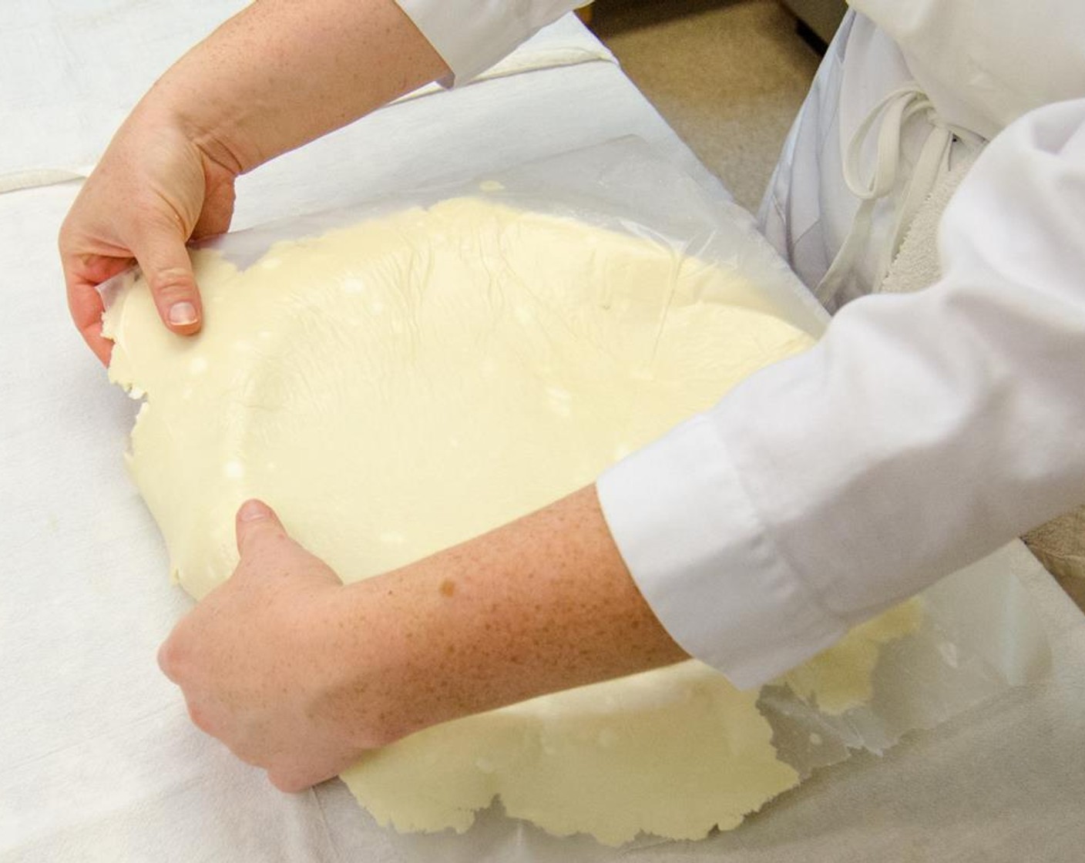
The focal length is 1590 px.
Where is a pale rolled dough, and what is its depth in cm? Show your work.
Position in the image: (458, 453)
Edges: (284, 246), (734, 822)
Span in pixels = √((734 - 284)² + (822 - 246)²) = 731 px
Real span ≈ 36.1 cm
Depth = focal length × real span / span in pixels = 1590 × 36.1 / 731 = 78.5 cm
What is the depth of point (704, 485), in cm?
59.8
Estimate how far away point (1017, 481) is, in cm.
57.7
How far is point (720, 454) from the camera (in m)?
0.60
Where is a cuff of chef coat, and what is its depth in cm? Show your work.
Position in the image: (712, 558)
Edges: (636, 451), (787, 669)
Span in pixels = √((787 - 636)² + (669 - 451)²) = 265 px
Real span ≈ 10.1 cm
Depth = focal length × real span / span in pixels = 1590 × 10.1 / 265 = 60.6 cm
